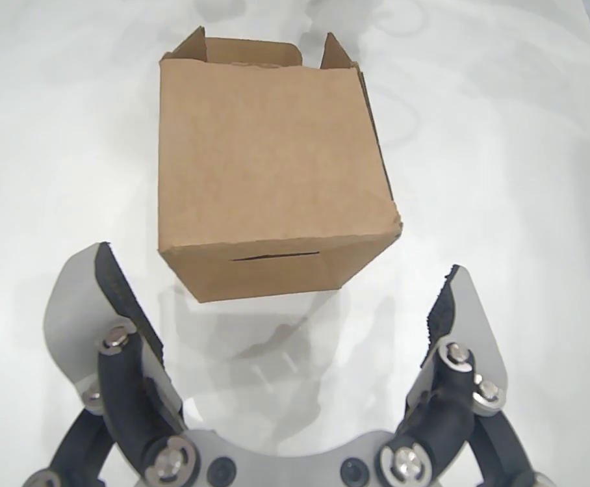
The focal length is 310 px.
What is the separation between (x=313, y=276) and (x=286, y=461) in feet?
0.304

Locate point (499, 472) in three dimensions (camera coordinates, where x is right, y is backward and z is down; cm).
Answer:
(4.6, -6.4, 5.1)

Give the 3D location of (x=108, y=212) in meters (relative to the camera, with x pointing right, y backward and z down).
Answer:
(-0.106, -0.174, -0.018)

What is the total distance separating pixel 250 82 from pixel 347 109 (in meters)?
0.039

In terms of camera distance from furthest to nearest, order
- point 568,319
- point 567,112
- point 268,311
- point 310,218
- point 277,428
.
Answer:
point 567,112 > point 568,319 > point 268,311 > point 277,428 > point 310,218

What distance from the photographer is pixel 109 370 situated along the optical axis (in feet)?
0.218

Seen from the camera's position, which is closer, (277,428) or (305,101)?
(305,101)

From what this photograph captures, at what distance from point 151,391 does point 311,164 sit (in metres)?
0.084

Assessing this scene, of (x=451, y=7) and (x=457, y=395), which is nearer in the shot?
(x=457, y=395)

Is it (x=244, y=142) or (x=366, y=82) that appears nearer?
(x=244, y=142)

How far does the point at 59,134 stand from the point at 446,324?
9.20 inches

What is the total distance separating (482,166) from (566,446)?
18.9 centimetres

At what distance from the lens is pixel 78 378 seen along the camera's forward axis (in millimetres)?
70

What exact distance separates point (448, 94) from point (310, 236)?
0.773 ft

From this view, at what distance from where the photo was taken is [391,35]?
276 mm

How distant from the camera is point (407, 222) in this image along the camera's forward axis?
20.4cm

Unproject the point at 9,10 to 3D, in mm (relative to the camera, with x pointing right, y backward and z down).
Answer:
(-220, -221, -180)

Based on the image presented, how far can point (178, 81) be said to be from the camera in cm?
11.6

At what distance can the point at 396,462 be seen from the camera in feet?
0.179

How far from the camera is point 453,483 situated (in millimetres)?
148

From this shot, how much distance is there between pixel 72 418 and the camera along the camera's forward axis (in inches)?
5.23

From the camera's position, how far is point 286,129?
115mm

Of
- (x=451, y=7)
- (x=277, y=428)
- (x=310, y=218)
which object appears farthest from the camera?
(x=451, y=7)
